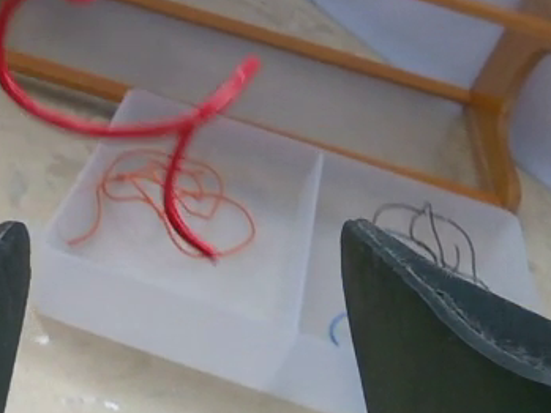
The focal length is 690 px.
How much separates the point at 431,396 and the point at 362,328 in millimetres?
38

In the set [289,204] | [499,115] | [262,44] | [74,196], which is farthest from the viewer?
[262,44]

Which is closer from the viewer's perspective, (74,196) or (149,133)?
(74,196)

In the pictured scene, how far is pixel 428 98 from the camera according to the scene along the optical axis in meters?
0.704

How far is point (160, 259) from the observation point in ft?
1.456

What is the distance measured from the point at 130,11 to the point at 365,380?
1.947 ft

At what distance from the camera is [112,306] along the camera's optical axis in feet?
1.218

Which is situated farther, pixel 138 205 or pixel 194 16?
pixel 194 16

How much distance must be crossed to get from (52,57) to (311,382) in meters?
0.360

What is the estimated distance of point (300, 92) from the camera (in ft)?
2.121

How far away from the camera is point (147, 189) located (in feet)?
1.584

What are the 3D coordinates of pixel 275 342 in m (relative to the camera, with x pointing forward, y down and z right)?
(0.370, 0.072, -0.001)

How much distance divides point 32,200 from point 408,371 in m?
0.390

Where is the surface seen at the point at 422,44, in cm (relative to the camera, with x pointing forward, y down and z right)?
(73.3, -17.0, 15.1)

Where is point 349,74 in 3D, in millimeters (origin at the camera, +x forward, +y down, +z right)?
(694, -133, 72)

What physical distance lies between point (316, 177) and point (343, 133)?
14.5cm

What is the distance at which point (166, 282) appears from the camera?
16.97 inches

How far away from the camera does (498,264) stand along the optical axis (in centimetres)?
49.3

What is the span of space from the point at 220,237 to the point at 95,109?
0.161 meters

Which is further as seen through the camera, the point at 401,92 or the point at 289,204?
the point at 401,92

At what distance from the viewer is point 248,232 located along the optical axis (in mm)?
486

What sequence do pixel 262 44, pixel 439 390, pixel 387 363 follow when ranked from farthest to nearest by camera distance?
pixel 262 44, pixel 387 363, pixel 439 390

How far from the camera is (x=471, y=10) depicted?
505 mm
